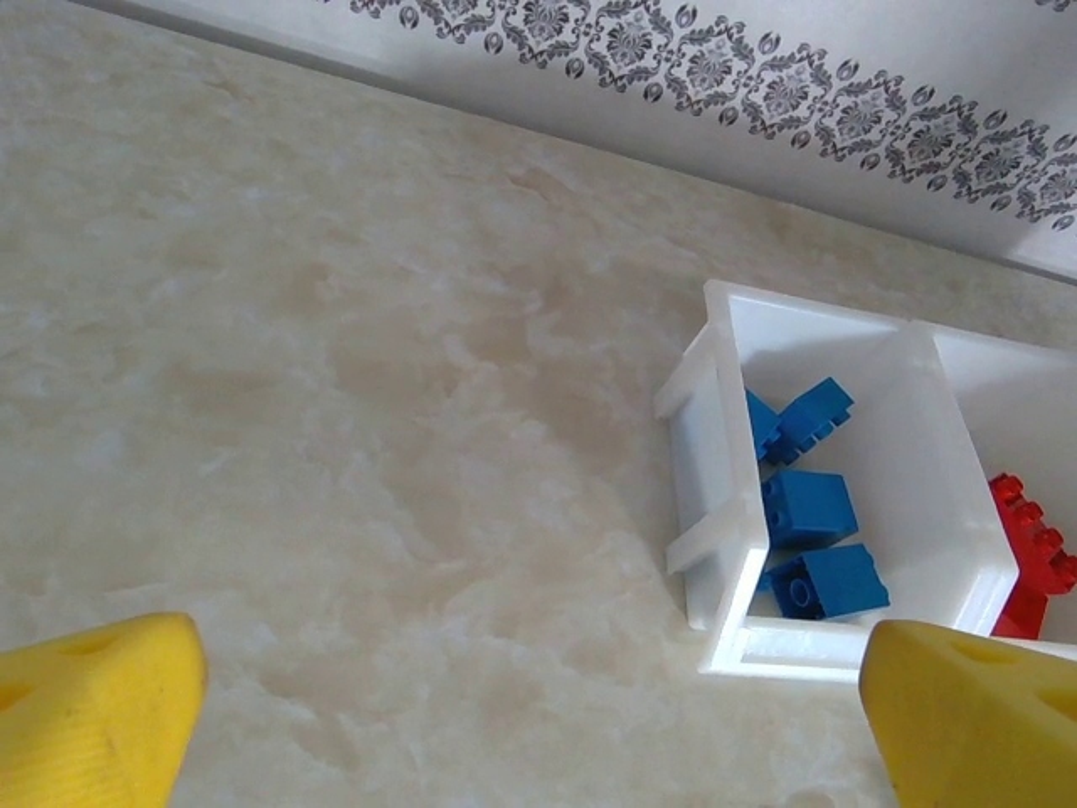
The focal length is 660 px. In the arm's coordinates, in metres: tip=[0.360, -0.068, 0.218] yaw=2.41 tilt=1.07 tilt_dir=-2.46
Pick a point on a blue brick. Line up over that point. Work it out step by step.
Blue brick: pixel (810, 512)
Going straight down, the gripper lands at: (381, 774)
Offset right in the picture ≈ 0.192 m
Offset up in the picture ≈ 0.119 m
Picture right, in the arm's axes = (cos(yaw), sin(yaw)) = (cos(2.41), sin(2.41)) = (-0.744, 0.668)
Picture up, in the arm's axes = (-sin(yaw), cos(yaw)) = (-0.668, -0.744)
Move = offset right × picture right + offset up × picture up = 0.192 × (-0.744, 0.668) + 0.119 × (-0.668, -0.744) = (-0.222, 0.040) m
New position = tip + move = (0.360, -0.068) + (-0.222, 0.040) = (0.138, -0.028) m
Distance to move = √((-0.222)² + 0.040²) = 0.226 m
Lined up before moving (within 0.02 m)? 0.226 ≥ 0.02, so no
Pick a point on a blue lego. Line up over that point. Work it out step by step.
Blue lego: pixel (820, 584)
Going straight down, the gripper lands at: (381, 774)
Offset right in the picture ≈ 0.190 m
Offset up in the picture ≈ 0.082 m
Picture right, in the arm's axes = (cos(yaw), sin(yaw)) = (cos(2.41), sin(2.41)) = (-0.744, 0.668)
Picture up, in the arm's axes = (-sin(yaw), cos(yaw)) = (-0.668, -0.744)
Move = offset right × picture right + offset up × picture up = 0.190 × (-0.744, 0.668) + 0.082 × (-0.668, -0.744) = (-0.196, 0.066) m
New position = tip + move = (0.360, -0.068) + (-0.196, 0.066) = (0.164, -0.002) m
Distance to move = √((-0.196)² + 0.066²) = 0.207 m
Lined up before moving (within 0.02 m)? 0.207 ≥ 0.02, so no
